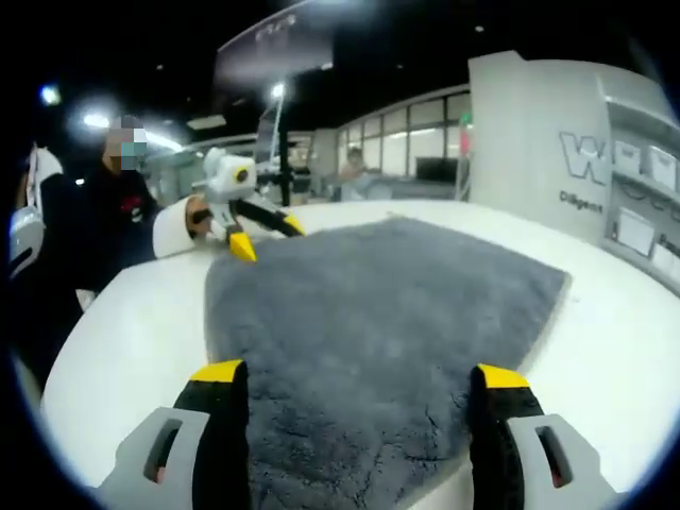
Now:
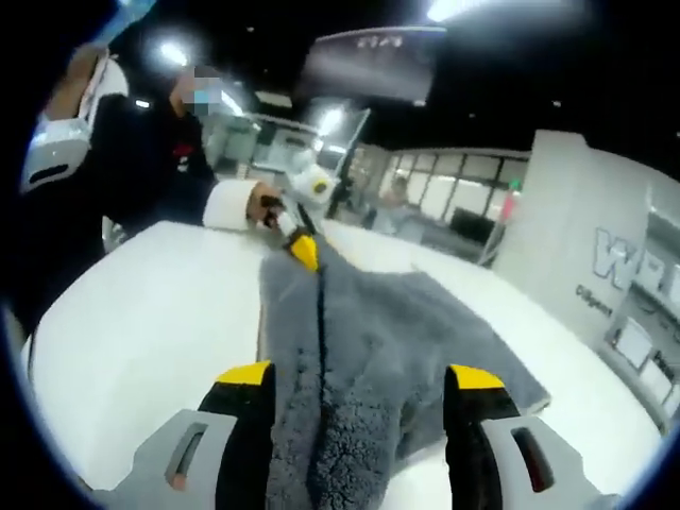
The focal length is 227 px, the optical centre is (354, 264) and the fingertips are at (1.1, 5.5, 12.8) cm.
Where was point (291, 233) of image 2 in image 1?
[225, 235]
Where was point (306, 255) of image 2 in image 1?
[239, 250]
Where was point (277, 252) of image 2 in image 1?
[223, 255]
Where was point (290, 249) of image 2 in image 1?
[230, 249]
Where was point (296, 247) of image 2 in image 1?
[232, 245]
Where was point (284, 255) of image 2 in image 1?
[228, 253]
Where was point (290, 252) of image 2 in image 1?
[231, 251]
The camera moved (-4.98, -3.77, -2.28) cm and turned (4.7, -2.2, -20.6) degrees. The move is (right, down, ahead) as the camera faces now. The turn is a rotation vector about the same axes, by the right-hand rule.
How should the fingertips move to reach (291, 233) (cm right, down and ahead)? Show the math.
In image 1: (225, 235)
Lens distortion: too large to triangulate
Depth by eye ≈ 32.4 cm
Right of the camera ≈ -9.3 cm
Down from the camera ≈ -4.7 cm
Offset = (right, down, depth) − fingertips = (-9.3, -4.7, 32.4) − (1.1, 5.5, 12.8) = (-10.4, -10.2, 19.6) cm
Between the fingers? no
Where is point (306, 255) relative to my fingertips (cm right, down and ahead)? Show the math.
In image 1: (239, 250)
Lens distortion: too large to triangulate
Depth by eye ≈ 30.9 cm
Right of the camera = (x − centre x) × depth / focal length = (306 − 354) × 30.9 / 227 = -6.5 cm
Down from the camera = (y − centre y) × depth / focal length = (255 − 264) × 30.9 / 227 = -1.2 cm
Offset = (right, down, depth) − fingertips = (-6.5, -1.2, 30.9) − (1.1, 5.5, 12.8) = (-7.6, -6.7, 18.1) cm
Between the fingers? no
